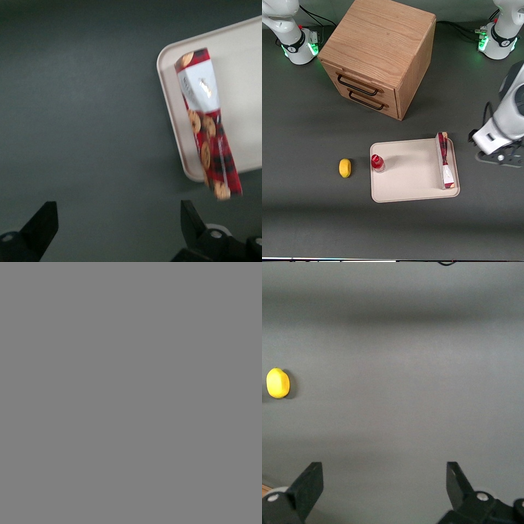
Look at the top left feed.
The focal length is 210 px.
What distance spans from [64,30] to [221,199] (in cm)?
45.6

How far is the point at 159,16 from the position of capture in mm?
384

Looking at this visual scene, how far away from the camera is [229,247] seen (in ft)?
0.32

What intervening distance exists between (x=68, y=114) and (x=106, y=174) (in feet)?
0.48

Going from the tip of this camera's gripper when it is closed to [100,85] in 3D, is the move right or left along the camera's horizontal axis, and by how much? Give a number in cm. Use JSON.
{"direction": "left", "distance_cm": 4.8}

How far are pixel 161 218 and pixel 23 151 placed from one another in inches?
12.89

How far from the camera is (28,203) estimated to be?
0.47 meters

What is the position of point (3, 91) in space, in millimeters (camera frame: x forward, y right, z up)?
(431, -260, 80)

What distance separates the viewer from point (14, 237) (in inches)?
4.09

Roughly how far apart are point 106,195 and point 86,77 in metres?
0.25

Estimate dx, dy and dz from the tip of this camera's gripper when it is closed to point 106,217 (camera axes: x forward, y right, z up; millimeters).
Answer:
(297, -43, -133)

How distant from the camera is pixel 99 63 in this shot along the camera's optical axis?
40.6cm

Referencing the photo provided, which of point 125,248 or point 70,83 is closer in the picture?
point 70,83

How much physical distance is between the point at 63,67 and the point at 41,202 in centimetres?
29.5

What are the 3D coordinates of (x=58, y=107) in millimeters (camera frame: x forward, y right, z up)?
(428, -147, 47)

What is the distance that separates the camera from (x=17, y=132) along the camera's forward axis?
443 millimetres

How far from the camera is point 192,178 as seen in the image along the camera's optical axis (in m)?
0.42

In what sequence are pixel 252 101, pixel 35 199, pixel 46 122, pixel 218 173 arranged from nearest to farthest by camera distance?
pixel 218 173 < pixel 252 101 < pixel 46 122 < pixel 35 199

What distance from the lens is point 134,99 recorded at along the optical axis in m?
0.41

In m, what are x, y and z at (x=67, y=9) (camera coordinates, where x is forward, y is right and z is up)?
(0.395, -0.118, 0.225)

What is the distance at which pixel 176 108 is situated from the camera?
0.41 metres

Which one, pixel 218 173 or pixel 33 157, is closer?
pixel 218 173

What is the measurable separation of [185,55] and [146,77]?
0.10 metres

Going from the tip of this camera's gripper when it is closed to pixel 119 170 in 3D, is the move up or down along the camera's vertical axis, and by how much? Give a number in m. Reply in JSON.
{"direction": "down", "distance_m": 0.028}

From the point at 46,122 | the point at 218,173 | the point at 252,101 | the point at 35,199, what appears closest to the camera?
the point at 218,173

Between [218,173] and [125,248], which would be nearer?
[218,173]

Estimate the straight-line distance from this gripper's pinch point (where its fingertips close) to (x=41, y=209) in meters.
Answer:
0.06
